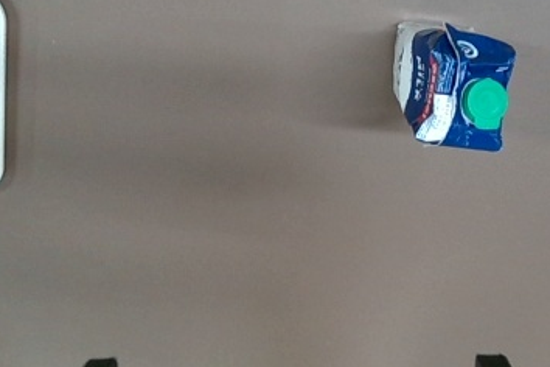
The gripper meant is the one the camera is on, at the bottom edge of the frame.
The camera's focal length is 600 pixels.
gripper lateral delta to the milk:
Right by 9.4 cm.
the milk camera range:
41.5 cm.
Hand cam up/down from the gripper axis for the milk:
Up.
